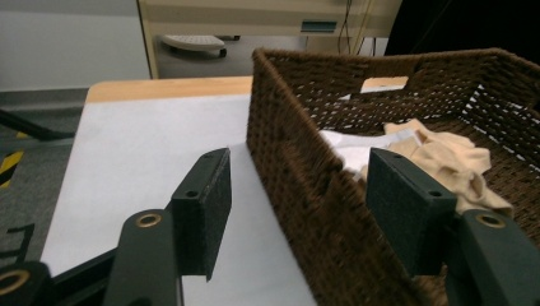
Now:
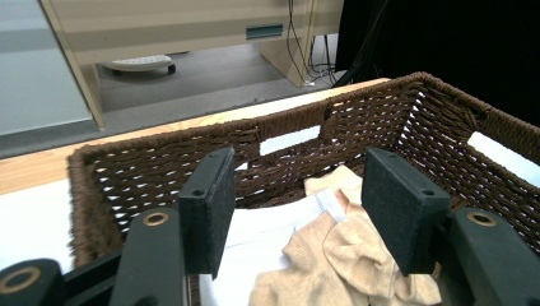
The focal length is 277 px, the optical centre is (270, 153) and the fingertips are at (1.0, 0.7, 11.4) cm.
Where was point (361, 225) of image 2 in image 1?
[440, 149]
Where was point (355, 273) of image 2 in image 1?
[438, 178]
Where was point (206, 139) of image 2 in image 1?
[332, 64]
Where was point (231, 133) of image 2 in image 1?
[349, 64]
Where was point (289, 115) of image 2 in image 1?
[391, 60]
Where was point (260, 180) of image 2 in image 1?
[356, 112]
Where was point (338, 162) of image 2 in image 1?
[411, 117]
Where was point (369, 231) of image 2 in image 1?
[448, 154]
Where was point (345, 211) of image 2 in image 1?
[422, 143]
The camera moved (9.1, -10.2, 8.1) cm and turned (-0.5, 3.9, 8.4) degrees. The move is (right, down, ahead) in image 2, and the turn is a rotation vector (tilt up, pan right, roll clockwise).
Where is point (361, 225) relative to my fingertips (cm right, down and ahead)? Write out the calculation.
In image 1: (440, 149)
Lens distortion: small
Without the rotation = (440, 149) rotated by (0.5, -3.9, -8.4) degrees = (413, 124)
Parallax in y = 124 - 225 = -101 px
Pixels from centre = 124 - 153 = -29 px
Depth = (focal length * move down - pixels from centre * move ahead) / parallax = (277 * (-10.2) - (-29) * 8.1) / (-101) = (-2825.4 - (-234.9)) / (-101) = -2590.5 / (-101) = 25.6 cm
Right of the camera = (x - centre x) * depth / focal length = (361 - 270) * 25.6 / 277 = 8.4 cm
Down from the camera = (y - centre y) * depth / focal length = (225 - 153) * 25.6 / 277 = 6.7 cm
From the fingertips = (right, down, depth) - fingertips = (8.4, 6.7, 25.6) - (1.0, 0.7, 11.4) = (7.4, 6.0, 14.2) cm
Between the fingers? no
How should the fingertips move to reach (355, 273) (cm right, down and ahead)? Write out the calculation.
In image 1: (438, 178)
Lens distortion: small
Without the rotation = (438, 178) rotated by (0.5, -3.9, -8.4) degrees = (415, 152)
Parallax in y = 152 - 273 = -121 px
Pixels from centre = 152 - 153 = -1 px
Depth = (focal length * move down - pixels from centre * move ahead) / parallax = (277 * (-10.2) - (-1) * 8.1) / (-121) = (-2825.4 - (-8.1)) / (-121) = -2817.3 / (-121) = 23.3 cm
Right of the camera = (x - centre x) * depth / focal length = (355 - 270) * 23.3 / 277 = 7.1 cm
Down from the camera = (y - centre y) * depth / focal length = (273 - 153) * 23.3 / 277 = 10.1 cm
From the fingertips = (right, down, depth) - fingertips = (7.1, 10.1, 23.3) - (1.0, 0.7, 11.4) = (6.1, 9.4, 11.9) cm
Between the fingers? no
